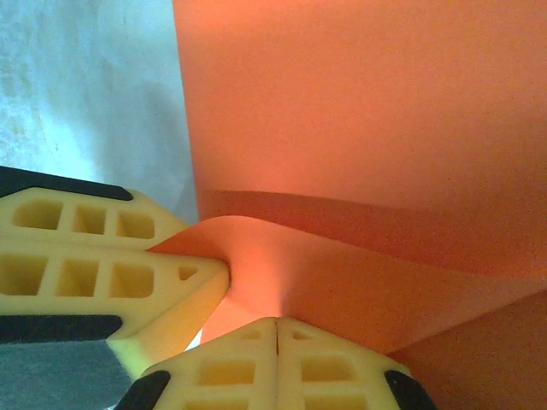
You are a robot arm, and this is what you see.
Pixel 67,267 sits 8.1 cm from the camera.
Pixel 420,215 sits 6.2 cm from the camera.
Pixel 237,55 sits 8.4 cm from the camera.
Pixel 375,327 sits 7.3 cm from the camera.
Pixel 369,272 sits 7.1 cm from the camera.
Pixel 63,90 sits 17.8 cm from the camera.
